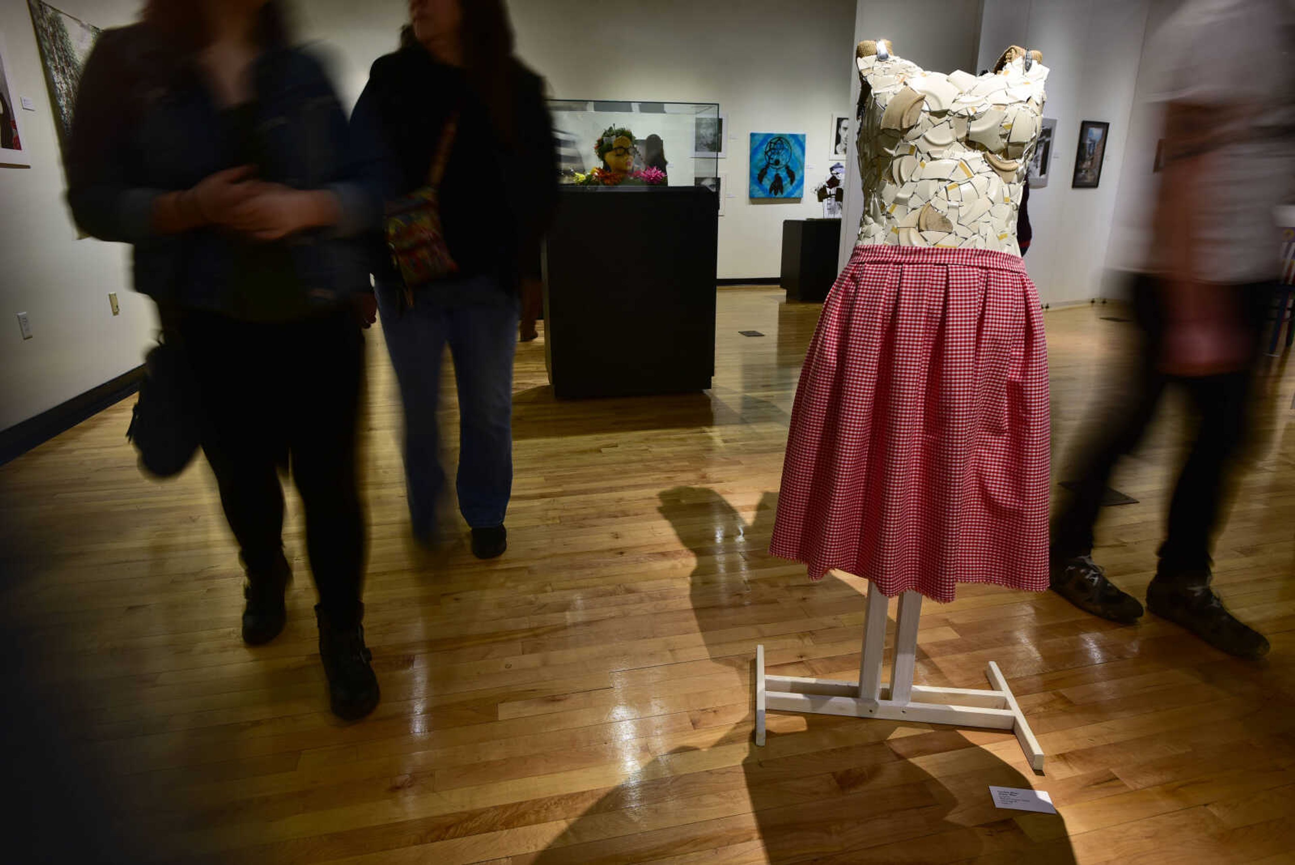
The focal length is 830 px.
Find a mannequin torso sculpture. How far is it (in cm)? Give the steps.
Location: (930, 352)
Endpoints: (883, 621), (956, 77)
Span in the image = √((956 - 883)² + (621 - 77)²) = 549 px
Real span ≈ 90.0 cm
Depth = focal length · real span / span in the image = 830 · 90.0 / 549 = 136.1 cm
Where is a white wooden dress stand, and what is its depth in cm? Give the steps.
Location: (898, 689)
Endpoints: (755, 668), (1019, 707)
Span in the image = √((1019 - 755)² + (707 - 668)²) = 267 px
Real span ≈ 54.9 cm
Depth = focal length · real span / span in the image = 830 · 54.9 / 267 = 170.7 cm
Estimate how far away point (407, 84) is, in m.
0.679
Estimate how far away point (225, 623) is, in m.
1.965
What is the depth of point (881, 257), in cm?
135.8
